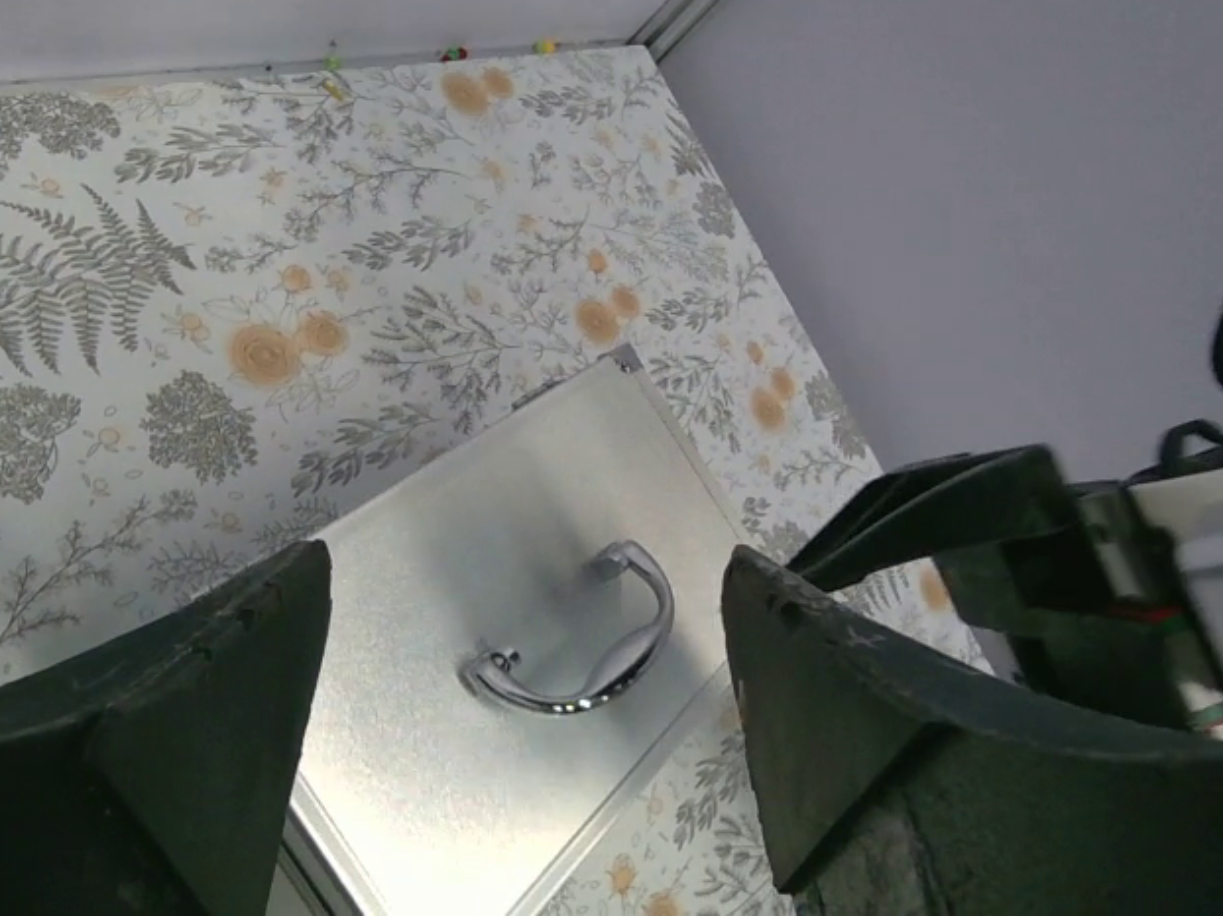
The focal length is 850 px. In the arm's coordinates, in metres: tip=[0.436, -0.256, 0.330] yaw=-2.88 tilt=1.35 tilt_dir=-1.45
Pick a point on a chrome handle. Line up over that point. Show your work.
Chrome handle: at (628, 659)
Where the gripper would land: (152, 737)
Error right in the image ~ 0.144 m
Error up in the image ~ 0.024 m
Image right, in the arm's axes = (cos(yaw), sin(yaw)) = (cos(-2.88), sin(-2.88)) = (-0.966, -0.259)
Image up, in the arm's axes = (-sin(yaw), cos(yaw)) = (0.259, -0.966)
Move = error right * image right + error up * image up = 0.144 * (-0.966, -0.259) + 0.024 * (0.259, -0.966) = (-0.133, -0.060) m
Goal = tip + move = (0.436, -0.256) + (-0.133, -0.060) = (0.303, -0.316) m
Distance to move = sqrt((-0.133)**2 + (-0.060)**2) = 0.146 m
Lined up already (within 0.02 m)? 0.146 >= 0.02, so no
